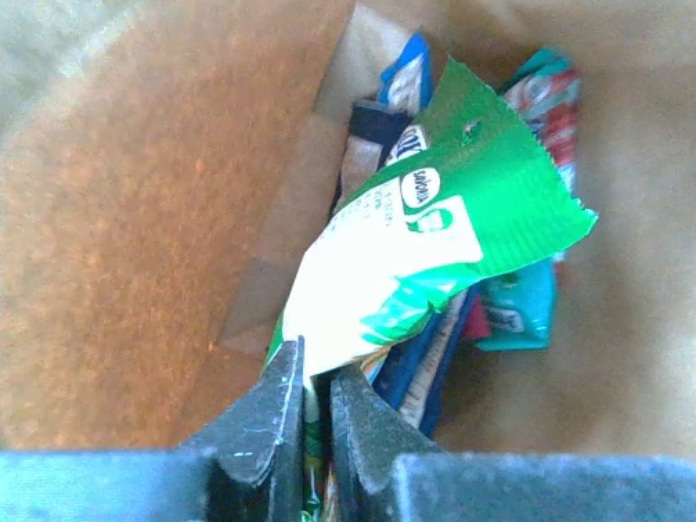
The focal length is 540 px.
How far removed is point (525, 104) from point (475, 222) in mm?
235

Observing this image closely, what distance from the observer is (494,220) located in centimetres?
10.9

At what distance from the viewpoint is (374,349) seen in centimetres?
11.4

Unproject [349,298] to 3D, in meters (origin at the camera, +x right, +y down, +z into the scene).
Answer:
(0.000, 0.008, 0.122)

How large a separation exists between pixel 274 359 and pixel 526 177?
0.223ft

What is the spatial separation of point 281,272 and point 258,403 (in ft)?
0.980

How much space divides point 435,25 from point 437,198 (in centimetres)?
24.2

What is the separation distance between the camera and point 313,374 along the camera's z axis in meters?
0.121

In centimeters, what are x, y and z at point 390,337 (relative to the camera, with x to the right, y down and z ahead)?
(0.9, 1.6, 11.2)

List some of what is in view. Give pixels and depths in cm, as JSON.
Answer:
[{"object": "green packet", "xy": [447, 218], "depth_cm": 11.6}]

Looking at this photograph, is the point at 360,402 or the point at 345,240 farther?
the point at 345,240

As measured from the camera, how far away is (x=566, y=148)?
0.307m

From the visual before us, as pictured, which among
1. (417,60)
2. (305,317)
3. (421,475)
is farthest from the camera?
(417,60)

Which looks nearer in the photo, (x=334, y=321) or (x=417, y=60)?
(x=334, y=321)

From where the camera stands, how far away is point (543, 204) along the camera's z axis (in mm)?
107

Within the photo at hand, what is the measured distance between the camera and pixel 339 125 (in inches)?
14.59

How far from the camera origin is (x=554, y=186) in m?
0.108

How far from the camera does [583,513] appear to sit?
0.031 metres
